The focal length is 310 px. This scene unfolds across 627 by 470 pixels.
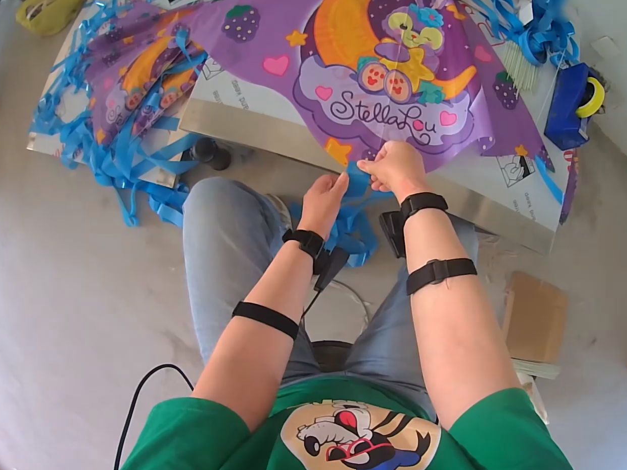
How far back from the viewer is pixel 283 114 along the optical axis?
48.7cm

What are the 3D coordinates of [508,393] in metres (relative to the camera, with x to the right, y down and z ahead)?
(0.170, 0.140, 0.207)

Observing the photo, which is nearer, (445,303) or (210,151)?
(445,303)

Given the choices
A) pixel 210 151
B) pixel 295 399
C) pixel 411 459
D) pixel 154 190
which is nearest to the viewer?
pixel 411 459

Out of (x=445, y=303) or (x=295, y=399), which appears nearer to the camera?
(x=445, y=303)

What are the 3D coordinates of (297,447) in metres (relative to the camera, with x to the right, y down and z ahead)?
(-0.018, 0.179, 0.218)

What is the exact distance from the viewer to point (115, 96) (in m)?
0.77

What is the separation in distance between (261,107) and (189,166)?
1.602 ft

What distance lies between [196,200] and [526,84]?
27.06 inches

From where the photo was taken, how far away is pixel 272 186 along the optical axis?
0.93 m

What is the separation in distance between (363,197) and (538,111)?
0.44 metres

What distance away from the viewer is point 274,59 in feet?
1.57

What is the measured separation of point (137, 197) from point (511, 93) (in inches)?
42.75

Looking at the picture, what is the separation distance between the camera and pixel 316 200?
47.2 cm

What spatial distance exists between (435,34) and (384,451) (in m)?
0.66

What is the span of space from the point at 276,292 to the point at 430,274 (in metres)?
0.19

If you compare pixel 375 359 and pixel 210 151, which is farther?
pixel 210 151

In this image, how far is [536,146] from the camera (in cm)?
50.6

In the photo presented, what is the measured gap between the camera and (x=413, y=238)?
14.74 inches

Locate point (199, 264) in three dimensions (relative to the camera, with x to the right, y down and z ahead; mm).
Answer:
(-179, 43, 461)

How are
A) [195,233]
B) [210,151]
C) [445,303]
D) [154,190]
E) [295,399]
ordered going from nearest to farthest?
1. [445,303]
2. [295,399]
3. [195,233]
4. [210,151]
5. [154,190]

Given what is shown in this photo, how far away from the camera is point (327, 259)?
46.7 cm

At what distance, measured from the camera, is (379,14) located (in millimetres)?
472
